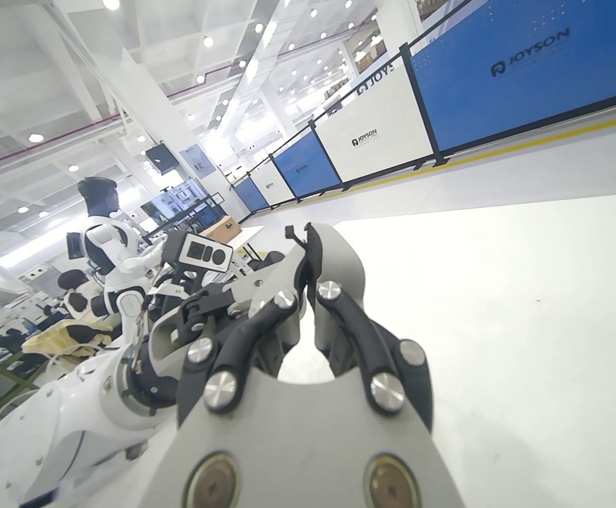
What is the depth value of pixel (451, 16) (m)?
=> 1.63 metres.
Looking at this photo, what's the depth of pixel (96, 118) (m)?
=> 4.83 metres.
How much distance lies between pixel (498, 109) and pixel (201, 122), point to point (m)?
=> 6.20 metres.
What is the distance between the camera and pixel (385, 155) (m)?
=> 2.51 metres.
